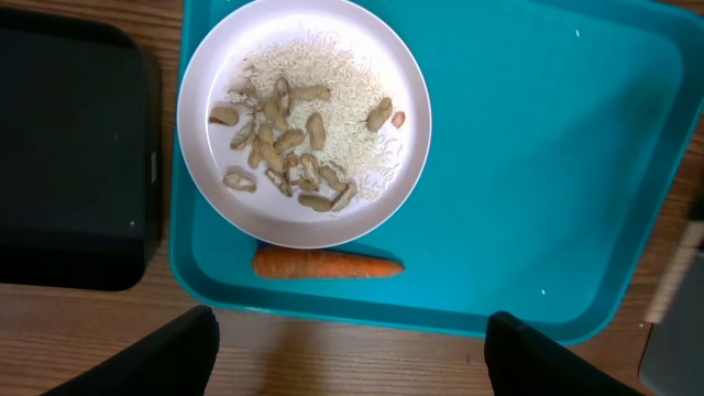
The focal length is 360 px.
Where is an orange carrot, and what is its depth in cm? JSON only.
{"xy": [279, 263], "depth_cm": 28.6}
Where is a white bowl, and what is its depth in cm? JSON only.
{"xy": [272, 21], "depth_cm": 25.2}
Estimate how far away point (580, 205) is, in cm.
32.4
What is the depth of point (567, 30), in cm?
28.2
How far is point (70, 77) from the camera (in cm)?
25.7
